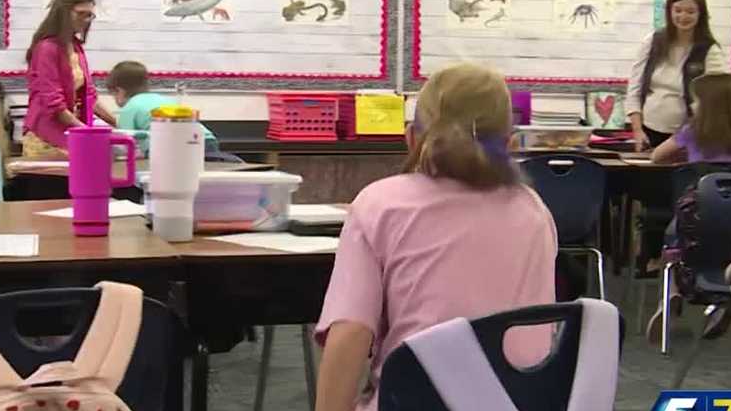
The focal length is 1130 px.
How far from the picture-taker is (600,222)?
2711mm

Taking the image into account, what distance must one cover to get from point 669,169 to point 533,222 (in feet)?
3.26

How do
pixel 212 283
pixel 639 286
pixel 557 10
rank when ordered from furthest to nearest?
1. pixel 557 10
2. pixel 639 286
3. pixel 212 283

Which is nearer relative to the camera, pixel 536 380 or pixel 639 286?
pixel 536 380

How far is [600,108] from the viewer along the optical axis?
10.6ft

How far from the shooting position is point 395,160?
6.78 ft

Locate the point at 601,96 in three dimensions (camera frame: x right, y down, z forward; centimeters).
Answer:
(63, -29, 307)

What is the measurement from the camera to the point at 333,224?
2338mm

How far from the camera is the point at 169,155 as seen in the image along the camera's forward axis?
2.13 metres

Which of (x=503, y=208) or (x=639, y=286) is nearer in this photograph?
(x=503, y=208)

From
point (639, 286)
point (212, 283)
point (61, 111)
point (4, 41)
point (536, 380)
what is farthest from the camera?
point (4, 41)

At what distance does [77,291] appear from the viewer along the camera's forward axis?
4.95ft

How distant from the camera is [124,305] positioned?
1532 millimetres

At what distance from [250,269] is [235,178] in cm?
29

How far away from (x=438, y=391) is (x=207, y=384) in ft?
2.77

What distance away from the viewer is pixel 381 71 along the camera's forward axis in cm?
537

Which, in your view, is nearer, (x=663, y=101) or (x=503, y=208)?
(x=503, y=208)

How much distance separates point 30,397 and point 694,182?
1.64 m

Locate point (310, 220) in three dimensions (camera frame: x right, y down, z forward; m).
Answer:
(-0.11, 0.03, 2.34)

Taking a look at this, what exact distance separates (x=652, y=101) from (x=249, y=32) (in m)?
3.11

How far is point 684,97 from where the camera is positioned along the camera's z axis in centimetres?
251

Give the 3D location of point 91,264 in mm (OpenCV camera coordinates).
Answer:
(-462, 100, 1874)

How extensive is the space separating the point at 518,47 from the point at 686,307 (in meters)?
0.85
